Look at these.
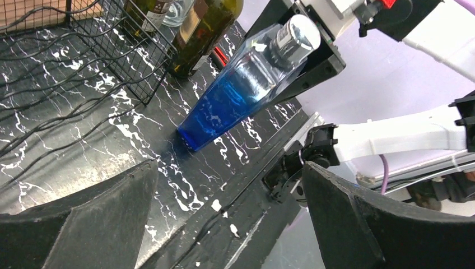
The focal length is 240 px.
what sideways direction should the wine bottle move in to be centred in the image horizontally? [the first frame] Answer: right
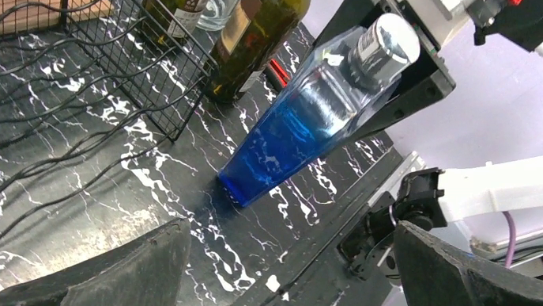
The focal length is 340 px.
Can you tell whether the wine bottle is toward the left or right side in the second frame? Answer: left
